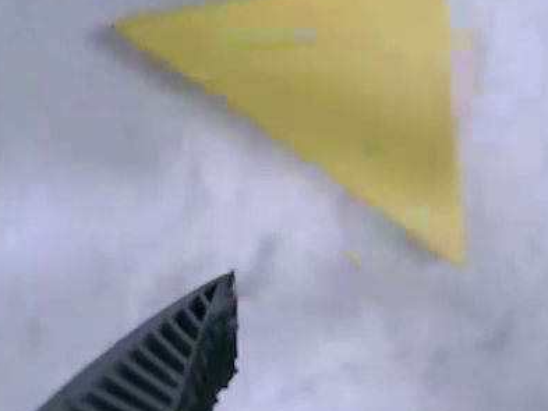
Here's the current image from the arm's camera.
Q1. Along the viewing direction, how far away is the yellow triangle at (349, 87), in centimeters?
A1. 14.3

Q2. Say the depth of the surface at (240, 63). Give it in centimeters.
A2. 13.8

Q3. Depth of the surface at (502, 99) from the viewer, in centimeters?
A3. 15.0

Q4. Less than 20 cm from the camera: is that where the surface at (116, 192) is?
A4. yes

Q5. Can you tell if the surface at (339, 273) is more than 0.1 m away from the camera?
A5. yes

